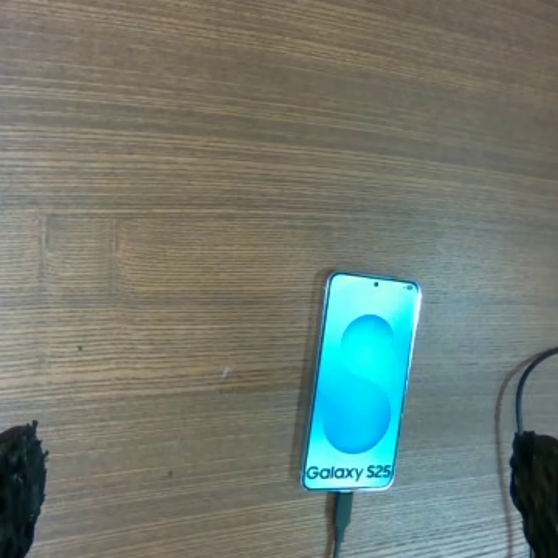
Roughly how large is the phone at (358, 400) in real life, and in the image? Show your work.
Actual size ≈ 14.6 cm
Opposite edges: (347, 491), (375, 276)
Apparent size = √((375 − 347)² + (491 − 276)²) = 217 px
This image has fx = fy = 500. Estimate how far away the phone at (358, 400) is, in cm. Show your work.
Distance from the camera = focal length × actual size / apparent size = 500 × 14.6 / 217 = 33.6 cm
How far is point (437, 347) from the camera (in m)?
0.367
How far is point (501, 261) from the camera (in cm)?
38.3
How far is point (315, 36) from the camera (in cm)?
31.9
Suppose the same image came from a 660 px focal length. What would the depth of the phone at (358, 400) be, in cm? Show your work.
Distance from the camera = focal length × actual size / apparent size = 660 × 14.6 / 217 = 44.4 cm
